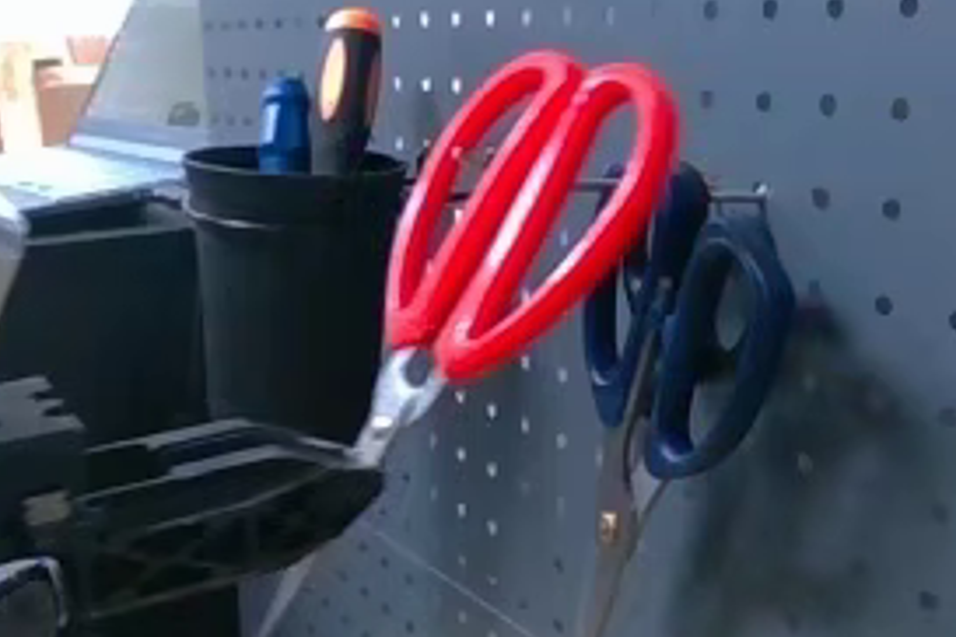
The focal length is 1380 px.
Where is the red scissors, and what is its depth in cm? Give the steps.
Pixel: (453, 323)
Edges: (365, 460), (617, 64)
Span in pixels = sqrt((617 - 365)**2 + (460 - 64)**2) = 469 px
Real span ~ 10.6 cm
Depth = focal length * real span / span in pixels = 1380 * 10.6 / 469 = 31.2 cm
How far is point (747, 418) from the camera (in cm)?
37.2
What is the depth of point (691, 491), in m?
0.435
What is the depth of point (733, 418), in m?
0.374
